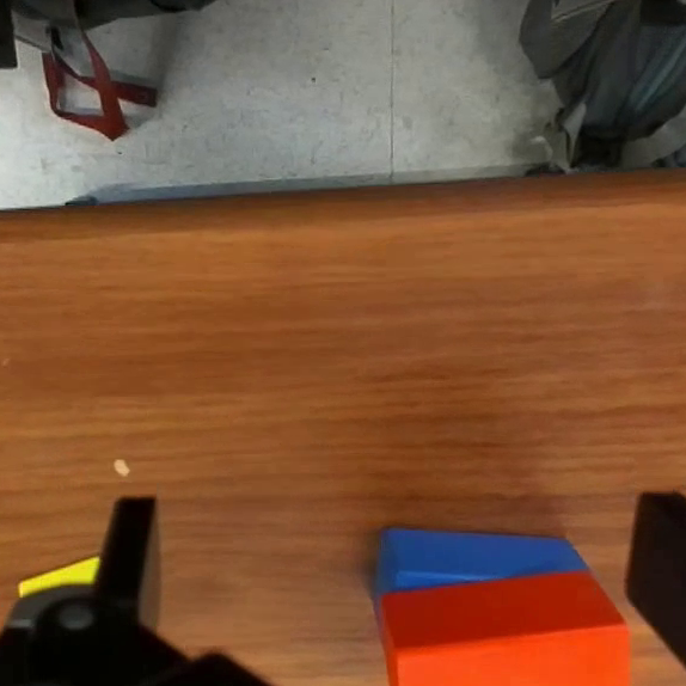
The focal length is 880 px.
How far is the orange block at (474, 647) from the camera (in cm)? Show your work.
Real size ≈ 6.4 cm
Edges: (385, 650), (628, 642)
Size in pixels = √((628 − 385)² + (650 − 642)²) = 243 px
Depth = focal length × real size ÷ size in pixels = 880 × 6.4 ÷ 243 = 23.2 cm
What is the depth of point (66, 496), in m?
0.285
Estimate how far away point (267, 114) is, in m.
0.991
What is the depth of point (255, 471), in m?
0.281
